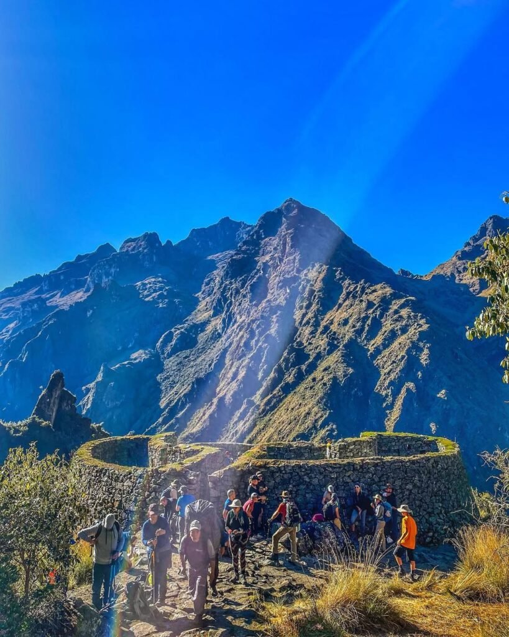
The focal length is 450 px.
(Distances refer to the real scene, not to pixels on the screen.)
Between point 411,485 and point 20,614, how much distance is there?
11110 millimetres

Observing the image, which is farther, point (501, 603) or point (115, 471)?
point (115, 471)

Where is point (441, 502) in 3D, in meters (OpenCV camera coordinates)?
(6.08, 5.99, 14.61)

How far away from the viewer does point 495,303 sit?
794 centimetres

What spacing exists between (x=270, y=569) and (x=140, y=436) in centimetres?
1585

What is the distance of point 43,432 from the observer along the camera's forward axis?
70.1 metres

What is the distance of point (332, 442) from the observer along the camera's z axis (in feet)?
64.3

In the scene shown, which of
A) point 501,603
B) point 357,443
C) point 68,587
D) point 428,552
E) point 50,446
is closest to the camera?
point 501,603

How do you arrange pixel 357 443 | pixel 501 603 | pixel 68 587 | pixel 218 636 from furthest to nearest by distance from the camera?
pixel 357 443, pixel 68 587, pixel 501 603, pixel 218 636

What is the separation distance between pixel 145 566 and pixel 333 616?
17.9 ft

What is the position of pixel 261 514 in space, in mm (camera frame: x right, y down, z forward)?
(205, 5375, 12352)

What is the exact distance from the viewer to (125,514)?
13320mm

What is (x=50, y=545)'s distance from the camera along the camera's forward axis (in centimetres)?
920

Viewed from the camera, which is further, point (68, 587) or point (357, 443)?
point (357, 443)

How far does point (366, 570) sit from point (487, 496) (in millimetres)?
15937

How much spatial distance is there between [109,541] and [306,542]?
5371 millimetres

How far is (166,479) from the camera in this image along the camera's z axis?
42.7ft

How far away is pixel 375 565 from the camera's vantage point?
30.6ft

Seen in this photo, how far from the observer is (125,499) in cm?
1356

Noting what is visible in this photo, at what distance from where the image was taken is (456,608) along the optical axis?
26.4ft

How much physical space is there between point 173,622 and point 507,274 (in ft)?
26.4

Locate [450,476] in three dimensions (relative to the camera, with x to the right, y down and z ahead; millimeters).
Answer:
(6691, 5385, 15352)

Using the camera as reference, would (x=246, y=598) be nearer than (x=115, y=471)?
Yes
